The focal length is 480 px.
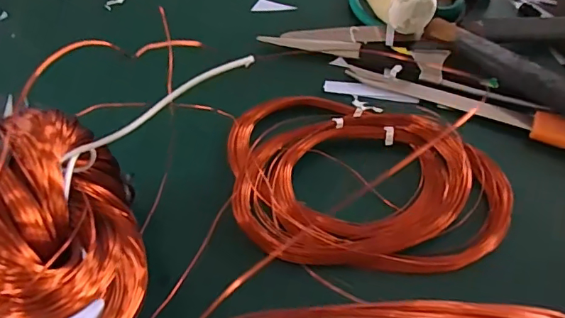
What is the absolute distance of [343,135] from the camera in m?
0.364

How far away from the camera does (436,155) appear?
1.124 ft

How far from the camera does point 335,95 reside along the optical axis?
1.326 feet

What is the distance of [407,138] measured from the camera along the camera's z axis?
0.359m

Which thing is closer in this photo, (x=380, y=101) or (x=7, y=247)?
(x=7, y=247)

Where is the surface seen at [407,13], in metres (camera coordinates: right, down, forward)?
(0.104, -0.121, 0.397)

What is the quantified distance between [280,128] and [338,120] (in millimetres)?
45

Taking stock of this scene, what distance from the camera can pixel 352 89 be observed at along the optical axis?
407mm

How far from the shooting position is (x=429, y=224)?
1.053 ft

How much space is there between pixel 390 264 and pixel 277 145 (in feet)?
0.390

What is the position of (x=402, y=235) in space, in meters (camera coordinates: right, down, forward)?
(0.080, 0.051, 0.319)

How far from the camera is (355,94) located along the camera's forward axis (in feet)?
1.323

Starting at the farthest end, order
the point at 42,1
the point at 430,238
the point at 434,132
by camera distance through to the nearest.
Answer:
the point at 42,1
the point at 434,132
the point at 430,238

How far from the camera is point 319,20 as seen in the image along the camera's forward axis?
1.516 feet

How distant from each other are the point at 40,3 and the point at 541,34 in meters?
0.504

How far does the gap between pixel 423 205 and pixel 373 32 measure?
18.8cm

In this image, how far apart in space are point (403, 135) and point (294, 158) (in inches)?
3.35

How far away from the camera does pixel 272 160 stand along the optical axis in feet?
1.152

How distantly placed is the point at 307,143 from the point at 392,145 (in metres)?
0.068

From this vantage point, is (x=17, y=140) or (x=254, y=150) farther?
(x=254, y=150)

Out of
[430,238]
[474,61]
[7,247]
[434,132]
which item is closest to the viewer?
[7,247]

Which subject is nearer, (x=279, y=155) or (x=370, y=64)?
(x=279, y=155)

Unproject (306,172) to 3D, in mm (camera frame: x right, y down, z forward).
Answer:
(18, 10, 358)
